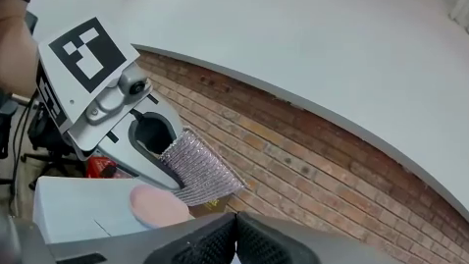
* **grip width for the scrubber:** 7.9 cm
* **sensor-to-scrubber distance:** 14.7 cm
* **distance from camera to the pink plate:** 55.3 cm
